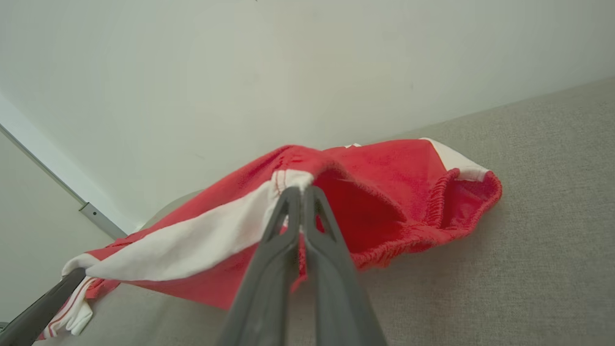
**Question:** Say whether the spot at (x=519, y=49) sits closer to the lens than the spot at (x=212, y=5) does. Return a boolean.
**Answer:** True

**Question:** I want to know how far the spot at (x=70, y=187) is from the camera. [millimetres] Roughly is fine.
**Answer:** The spot at (x=70, y=187) has a depth from the camera of 1044 millimetres.

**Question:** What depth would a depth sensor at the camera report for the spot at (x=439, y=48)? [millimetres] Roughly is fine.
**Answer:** The depth of the spot at (x=439, y=48) is 461 millimetres.

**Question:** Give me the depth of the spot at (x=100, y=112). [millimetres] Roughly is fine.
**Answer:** The z-distance from the camera to the spot at (x=100, y=112) is 807 millimetres.

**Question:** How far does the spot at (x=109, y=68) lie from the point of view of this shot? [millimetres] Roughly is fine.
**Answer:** The distance from the camera to the spot at (x=109, y=68) comes out to 689 millimetres.

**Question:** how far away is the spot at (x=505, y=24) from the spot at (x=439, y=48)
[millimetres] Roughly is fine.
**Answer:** Taking depth into account, the spot at (x=439, y=48) and the spot at (x=505, y=24) are 93 millimetres apart.

